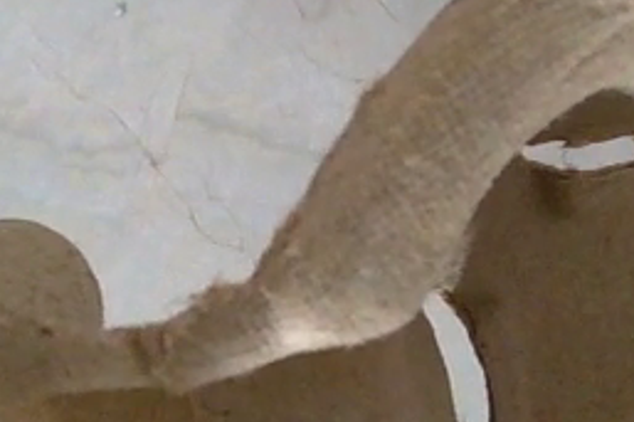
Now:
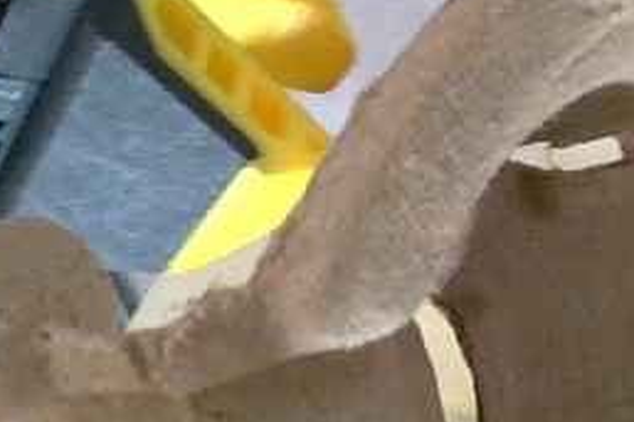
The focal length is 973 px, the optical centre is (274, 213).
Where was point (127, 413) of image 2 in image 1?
moved
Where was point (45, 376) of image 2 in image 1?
moved
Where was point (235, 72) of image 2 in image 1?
out of view
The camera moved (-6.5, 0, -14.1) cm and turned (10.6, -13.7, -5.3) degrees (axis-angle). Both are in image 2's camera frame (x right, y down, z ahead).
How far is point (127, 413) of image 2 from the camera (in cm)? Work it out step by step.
Same point in image 1: it moved, so can't triangulate
Depth ≈ 6.6 cm
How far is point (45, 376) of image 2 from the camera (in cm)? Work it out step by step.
Same point in image 1: it moved, so can't triangulate
Depth ≈ 6.3 cm
